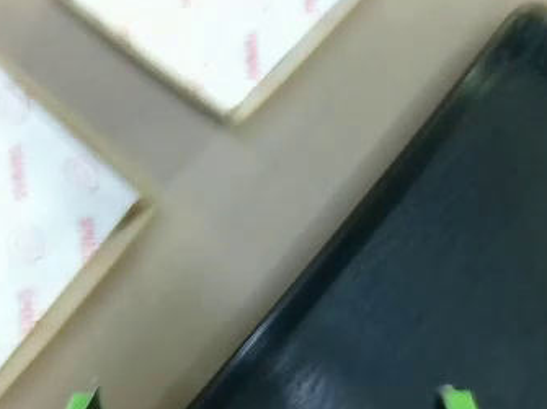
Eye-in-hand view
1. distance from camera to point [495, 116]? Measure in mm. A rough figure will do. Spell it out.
three hundred millimetres
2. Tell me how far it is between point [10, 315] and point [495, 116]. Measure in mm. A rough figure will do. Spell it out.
two hundred sixty-four millimetres
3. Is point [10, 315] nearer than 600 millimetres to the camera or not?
yes
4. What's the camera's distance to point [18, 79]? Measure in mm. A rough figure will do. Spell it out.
two hundred sixty-four millimetres
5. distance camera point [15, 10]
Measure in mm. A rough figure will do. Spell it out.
two hundred sixty-seven millimetres
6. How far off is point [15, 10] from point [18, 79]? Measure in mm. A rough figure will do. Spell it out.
thirty-seven millimetres
